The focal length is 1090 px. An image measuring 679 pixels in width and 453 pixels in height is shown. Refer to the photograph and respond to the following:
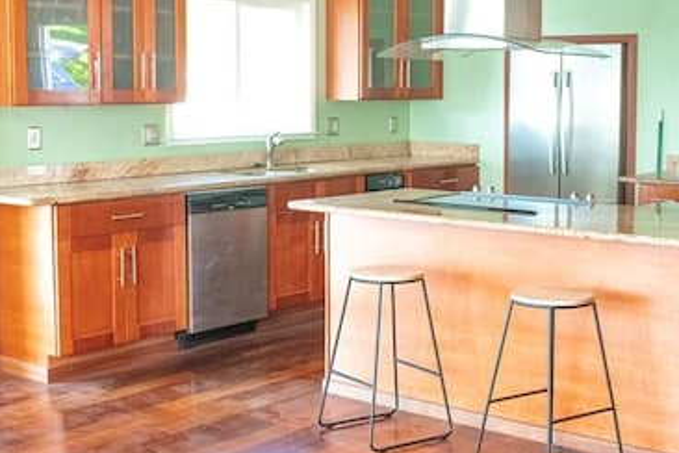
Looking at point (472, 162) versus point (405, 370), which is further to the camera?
point (472, 162)

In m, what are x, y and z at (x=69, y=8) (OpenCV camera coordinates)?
(-1.38, -1.12, 5.68)

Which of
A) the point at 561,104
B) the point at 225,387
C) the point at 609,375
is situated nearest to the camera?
the point at 609,375

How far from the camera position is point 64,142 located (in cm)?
608

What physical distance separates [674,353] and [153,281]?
9.39 ft

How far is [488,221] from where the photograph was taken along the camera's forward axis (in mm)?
4415

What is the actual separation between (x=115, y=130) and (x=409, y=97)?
2.36 m

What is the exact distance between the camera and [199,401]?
16.9 feet

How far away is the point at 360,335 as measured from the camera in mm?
5174

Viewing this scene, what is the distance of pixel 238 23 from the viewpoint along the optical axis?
23.1 ft

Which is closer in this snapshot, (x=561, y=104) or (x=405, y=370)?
(x=405, y=370)

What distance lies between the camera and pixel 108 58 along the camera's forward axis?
231 inches

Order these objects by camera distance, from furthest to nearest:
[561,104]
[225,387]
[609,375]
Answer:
[561,104], [225,387], [609,375]

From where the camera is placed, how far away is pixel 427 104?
27.2ft

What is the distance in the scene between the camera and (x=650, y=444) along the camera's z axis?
421 centimetres

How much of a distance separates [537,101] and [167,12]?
2.79 meters

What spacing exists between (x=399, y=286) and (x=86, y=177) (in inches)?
84.3

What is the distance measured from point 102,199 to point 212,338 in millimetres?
1150

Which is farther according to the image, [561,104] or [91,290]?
[561,104]

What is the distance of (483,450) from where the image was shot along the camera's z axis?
4.42 m

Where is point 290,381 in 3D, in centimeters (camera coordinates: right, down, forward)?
(-24, 77, 549)

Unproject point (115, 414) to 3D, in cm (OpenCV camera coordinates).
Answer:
(-99, 84, 497)

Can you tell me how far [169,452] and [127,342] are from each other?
4.71 ft
